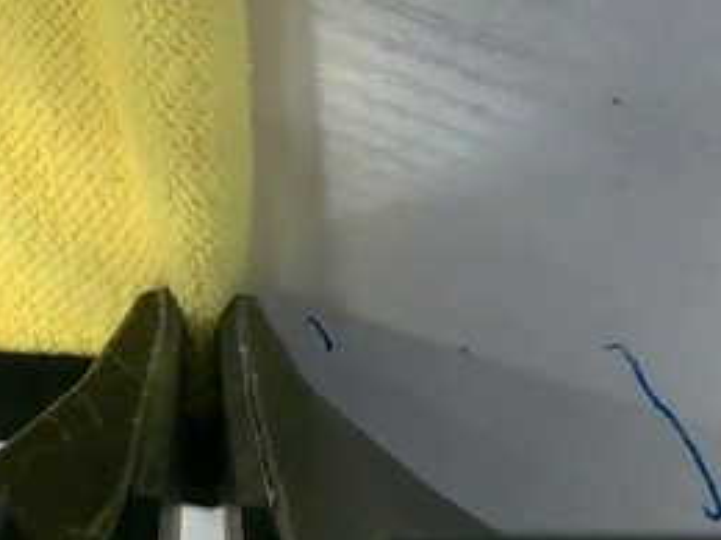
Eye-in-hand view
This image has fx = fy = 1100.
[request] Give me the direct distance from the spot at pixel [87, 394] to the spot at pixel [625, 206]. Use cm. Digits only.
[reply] 6.3
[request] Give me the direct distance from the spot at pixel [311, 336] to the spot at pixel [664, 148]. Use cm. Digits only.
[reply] 5.2
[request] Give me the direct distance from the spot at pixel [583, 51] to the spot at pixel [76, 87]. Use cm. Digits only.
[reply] 6.4
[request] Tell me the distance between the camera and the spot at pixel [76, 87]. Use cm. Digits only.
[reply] 14.0
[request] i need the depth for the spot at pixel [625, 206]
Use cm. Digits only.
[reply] 12.7
